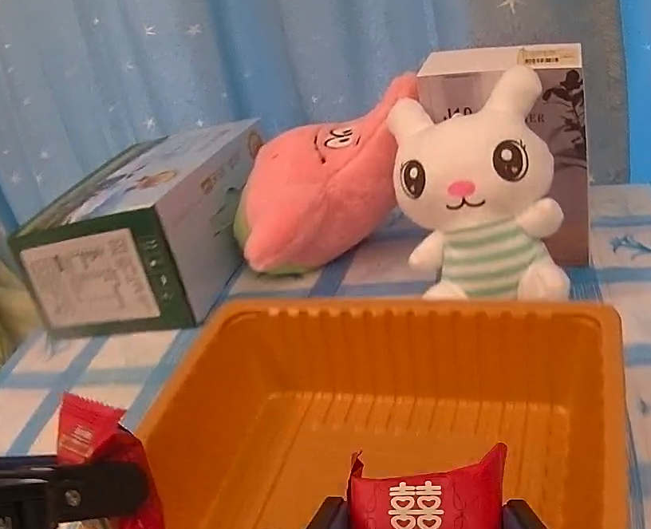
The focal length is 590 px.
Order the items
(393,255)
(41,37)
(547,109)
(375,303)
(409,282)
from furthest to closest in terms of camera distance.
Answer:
(41,37), (393,255), (409,282), (547,109), (375,303)

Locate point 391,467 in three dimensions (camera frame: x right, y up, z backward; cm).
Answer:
(3.9, -12.5, -35.4)

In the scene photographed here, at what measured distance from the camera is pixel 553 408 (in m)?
0.36

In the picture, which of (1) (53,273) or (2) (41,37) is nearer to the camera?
(1) (53,273)

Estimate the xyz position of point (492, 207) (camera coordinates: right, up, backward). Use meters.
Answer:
(0.119, 0.043, -0.419)

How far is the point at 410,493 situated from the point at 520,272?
322 millimetres

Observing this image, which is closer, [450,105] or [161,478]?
[161,478]

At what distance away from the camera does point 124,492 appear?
193 mm

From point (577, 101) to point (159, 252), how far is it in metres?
0.38

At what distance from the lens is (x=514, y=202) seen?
16.36 inches

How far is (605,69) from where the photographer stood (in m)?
0.60

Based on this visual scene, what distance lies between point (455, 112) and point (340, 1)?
1.154 feet

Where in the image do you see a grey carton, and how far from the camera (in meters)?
(562, 152), 0.459 meters

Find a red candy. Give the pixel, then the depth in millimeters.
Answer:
(422, 522), 126 millimeters

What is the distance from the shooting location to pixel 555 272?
403mm

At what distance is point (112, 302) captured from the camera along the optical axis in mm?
575

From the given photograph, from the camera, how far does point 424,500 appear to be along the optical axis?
0.423ft

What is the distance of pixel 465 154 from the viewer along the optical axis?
16.52 inches

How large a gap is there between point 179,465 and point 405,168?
0.27 m
